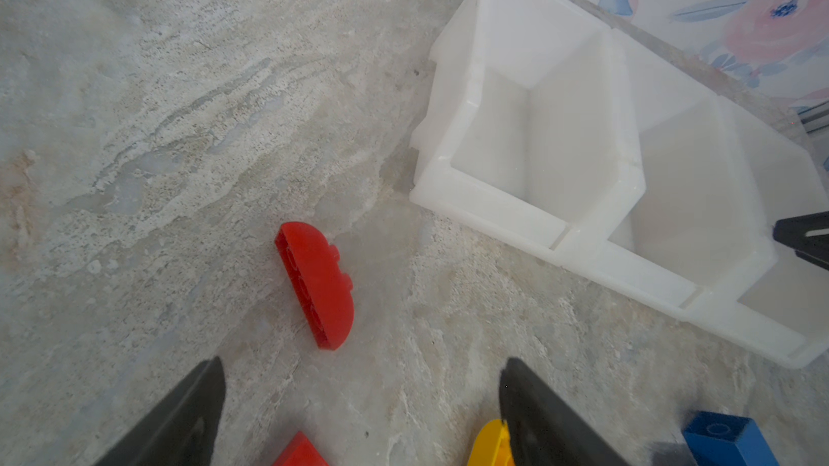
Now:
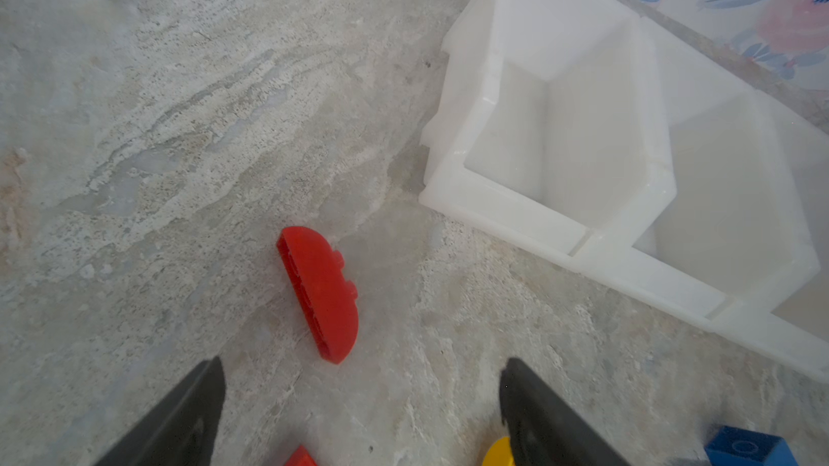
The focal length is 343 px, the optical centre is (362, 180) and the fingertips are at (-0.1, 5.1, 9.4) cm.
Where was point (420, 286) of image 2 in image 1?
[412, 280]
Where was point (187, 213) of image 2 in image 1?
[189, 211]
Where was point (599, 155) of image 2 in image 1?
[576, 156]
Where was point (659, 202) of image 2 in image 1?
[631, 197]
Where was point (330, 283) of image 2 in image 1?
[327, 275]
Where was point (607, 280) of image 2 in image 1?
[586, 272]
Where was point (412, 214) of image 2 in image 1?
[403, 212]
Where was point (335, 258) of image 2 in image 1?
[331, 252]
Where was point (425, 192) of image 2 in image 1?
[415, 191]
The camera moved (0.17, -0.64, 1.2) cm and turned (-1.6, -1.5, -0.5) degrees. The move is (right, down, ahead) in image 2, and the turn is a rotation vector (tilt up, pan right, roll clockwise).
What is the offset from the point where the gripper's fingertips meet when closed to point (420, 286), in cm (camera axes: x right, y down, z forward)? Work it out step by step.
Same point in image 1: (412, 280)
Lens distortion: small
Corrected for the turn = (412, 280) rotated by (1.6, 1.5, 0.5) degrees = (420, 271)
Shift in y = 271 - 286 = -15 px
Pixels from centre = 271 - 180 = 91 px
Depth = (focal length * move down - pixels from centre * move ahead) / shift = (343 * (-0.64) - 91 * 1.2) / (-15) = (-219.52 - 109.2) / (-15) = -328.72 / (-15) = 21.9 cm
Right of the camera: about 3.7 cm
Down from the camera: about 6.3 cm
From the fingertips = (right, down, depth) - fingertips = (3.7, 6.3, 21.9) - (-0.1, 5.1, 9.4) = (3.8, 1.2, 12.5) cm
Between the fingers? no
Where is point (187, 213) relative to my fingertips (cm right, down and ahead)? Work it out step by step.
Same point in image 1: (189, 211)
Lens distortion: small
Corrected for the turn = (189, 211) rotated by (1.6, 1.5, 0.5) degrees = (200, 200)
Shift in x = 200 - 187 = 13 px
Pixels from centre = 200 - 362 = -162 px
Depth = (focal length * move right - pixels from centre * move ahead) / shift = (343 * 0.17 - (-162) * 1.2) / 13 = (58.31 - (-194.4)) / 13 = 252.71 / 13 = 19.4 cm
Right of the camera: about -9.9 cm
Down from the camera: about 1.7 cm
From the fingertips = (right, down, depth) - fingertips = (-9.9, 1.7, 19.4) - (-0.1, 5.1, 9.4) = (-9.8, -3.4, 10.0) cm
Between the fingers? no
